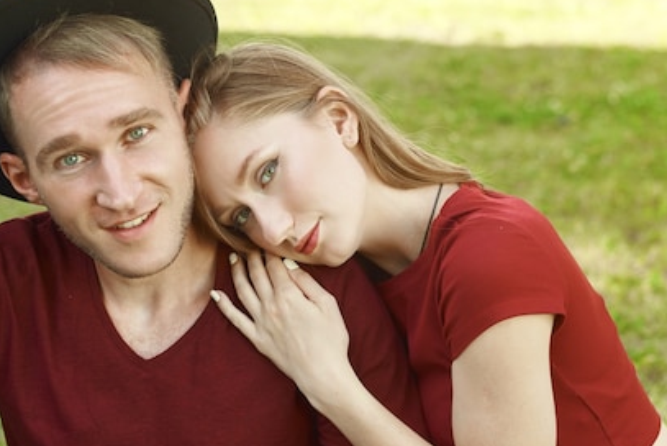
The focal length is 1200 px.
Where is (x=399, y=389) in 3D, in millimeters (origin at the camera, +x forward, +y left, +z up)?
(2725, -149, -378)

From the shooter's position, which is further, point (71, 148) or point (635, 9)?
point (635, 9)

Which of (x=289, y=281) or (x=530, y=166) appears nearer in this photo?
(x=289, y=281)

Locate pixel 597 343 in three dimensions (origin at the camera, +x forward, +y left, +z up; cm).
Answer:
(276, -61, -28)

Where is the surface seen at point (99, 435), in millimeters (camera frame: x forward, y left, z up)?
(2735, 530, -480)

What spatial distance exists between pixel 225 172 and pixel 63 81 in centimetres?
41

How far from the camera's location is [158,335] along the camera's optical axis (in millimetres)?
2798

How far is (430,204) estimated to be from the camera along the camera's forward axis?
9.45ft

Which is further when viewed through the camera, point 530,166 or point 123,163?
point 530,166

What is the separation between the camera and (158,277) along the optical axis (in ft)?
9.30

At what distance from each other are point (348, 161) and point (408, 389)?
0.55 metres

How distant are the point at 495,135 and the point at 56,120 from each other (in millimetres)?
6322

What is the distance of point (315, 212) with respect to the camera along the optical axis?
8.95ft

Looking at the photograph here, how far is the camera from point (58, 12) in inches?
103

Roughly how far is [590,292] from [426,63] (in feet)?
27.3

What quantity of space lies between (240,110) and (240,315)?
1.52 ft

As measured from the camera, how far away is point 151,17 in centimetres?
275

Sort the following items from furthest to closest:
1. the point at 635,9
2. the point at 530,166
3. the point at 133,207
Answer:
the point at 635,9 → the point at 530,166 → the point at 133,207

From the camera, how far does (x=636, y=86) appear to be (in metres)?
9.80

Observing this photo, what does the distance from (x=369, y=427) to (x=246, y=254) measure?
584mm

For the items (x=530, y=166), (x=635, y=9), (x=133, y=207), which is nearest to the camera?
(x=133, y=207)

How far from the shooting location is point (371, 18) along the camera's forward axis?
42.8 feet

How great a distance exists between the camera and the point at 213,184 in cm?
276
